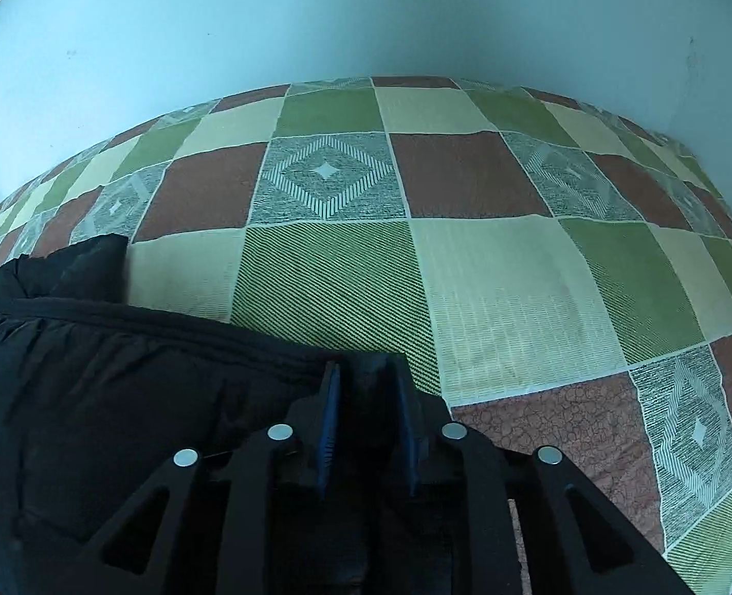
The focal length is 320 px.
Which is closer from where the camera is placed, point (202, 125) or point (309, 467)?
point (309, 467)

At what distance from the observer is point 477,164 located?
0.684 ft

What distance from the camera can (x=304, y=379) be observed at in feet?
0.399

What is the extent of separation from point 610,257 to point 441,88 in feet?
0.875

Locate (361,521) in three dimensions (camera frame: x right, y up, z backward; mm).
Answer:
(-2, -79, -92)

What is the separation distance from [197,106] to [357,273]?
376 millimetres

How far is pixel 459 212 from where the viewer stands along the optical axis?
0.180 m

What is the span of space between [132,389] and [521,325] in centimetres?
18.2

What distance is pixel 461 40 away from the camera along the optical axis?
0.299 m

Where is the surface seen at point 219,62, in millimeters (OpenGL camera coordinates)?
(-200, 318, -305)

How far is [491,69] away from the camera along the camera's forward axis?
1.070 ft

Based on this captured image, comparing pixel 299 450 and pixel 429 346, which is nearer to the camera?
pixel 299 450

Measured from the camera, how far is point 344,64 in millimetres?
329

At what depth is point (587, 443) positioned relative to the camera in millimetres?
100

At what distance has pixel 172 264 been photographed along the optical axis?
16.5 cm

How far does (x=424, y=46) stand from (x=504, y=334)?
1.264ft

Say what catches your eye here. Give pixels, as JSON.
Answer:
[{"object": "jacket", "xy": [107, 387]}]

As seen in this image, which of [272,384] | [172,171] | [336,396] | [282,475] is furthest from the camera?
[172,171]
